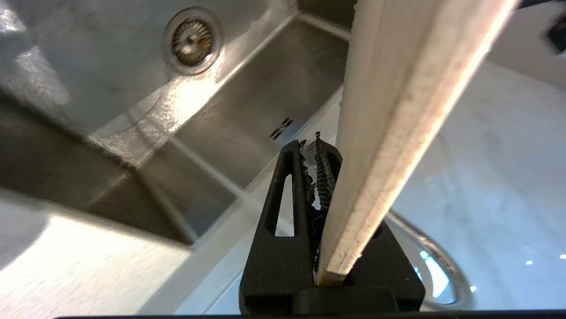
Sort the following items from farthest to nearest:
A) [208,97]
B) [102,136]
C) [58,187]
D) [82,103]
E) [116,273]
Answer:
[208,97], [102,136], [82,103], [116,273], [58,187]

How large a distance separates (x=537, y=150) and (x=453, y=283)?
0.333m

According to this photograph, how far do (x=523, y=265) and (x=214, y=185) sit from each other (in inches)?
20.48

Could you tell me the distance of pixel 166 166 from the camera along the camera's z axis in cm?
54.2

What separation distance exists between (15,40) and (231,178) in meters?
0.333

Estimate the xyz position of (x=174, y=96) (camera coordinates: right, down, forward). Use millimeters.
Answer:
(-202, -117, 528)

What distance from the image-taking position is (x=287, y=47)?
0.600 metres

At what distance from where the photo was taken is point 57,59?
0.373 m

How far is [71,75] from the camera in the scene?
393 millimetres

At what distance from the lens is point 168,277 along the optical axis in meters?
0.436

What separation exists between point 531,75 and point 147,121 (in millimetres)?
760

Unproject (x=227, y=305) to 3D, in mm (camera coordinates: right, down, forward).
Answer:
(-102, 264, 514)

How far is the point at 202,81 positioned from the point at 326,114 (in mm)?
248

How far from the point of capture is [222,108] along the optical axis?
56.8 centimetres

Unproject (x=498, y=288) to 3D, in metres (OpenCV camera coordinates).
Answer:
(0.334, 0.200, 0.436)

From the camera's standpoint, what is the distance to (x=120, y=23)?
0.403 meters

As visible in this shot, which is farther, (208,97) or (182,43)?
(208,97)

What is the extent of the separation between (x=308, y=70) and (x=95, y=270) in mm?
472

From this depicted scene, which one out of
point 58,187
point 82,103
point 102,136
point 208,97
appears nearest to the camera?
point 58,187

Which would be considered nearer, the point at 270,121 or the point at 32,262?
the point at 32,262

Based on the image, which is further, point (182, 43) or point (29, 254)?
point (182, 43)

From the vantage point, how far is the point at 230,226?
49.5cm

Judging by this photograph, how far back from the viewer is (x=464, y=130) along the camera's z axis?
561 millimetres
